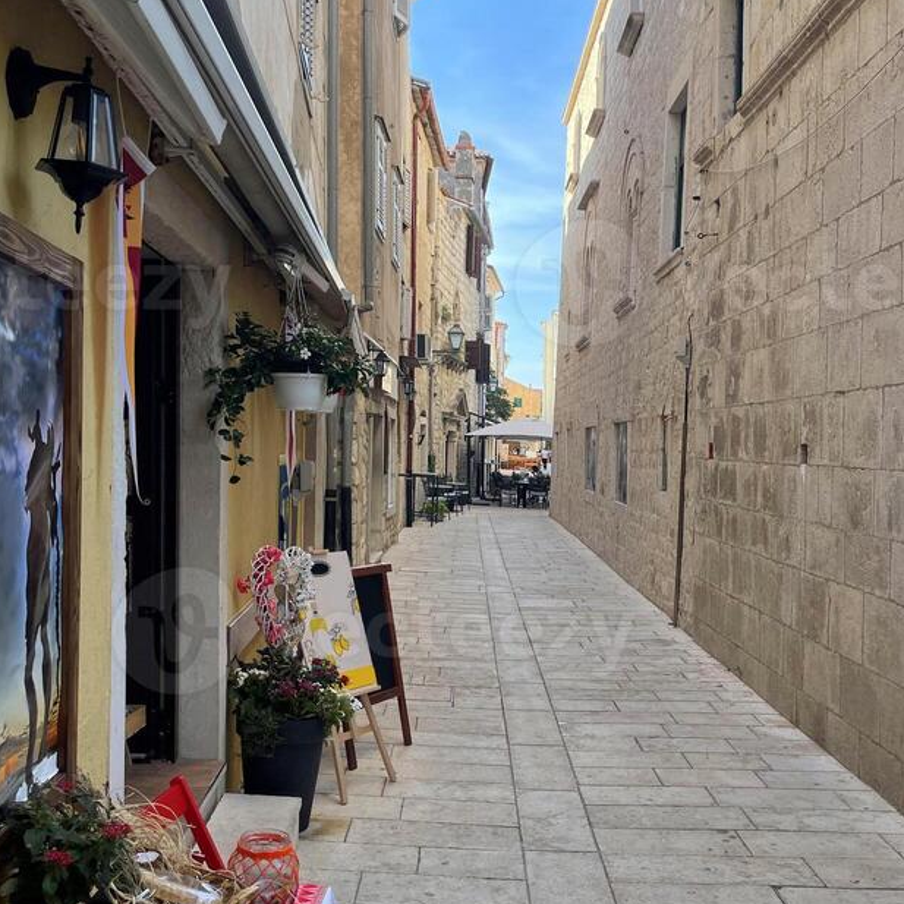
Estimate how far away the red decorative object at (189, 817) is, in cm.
308.6
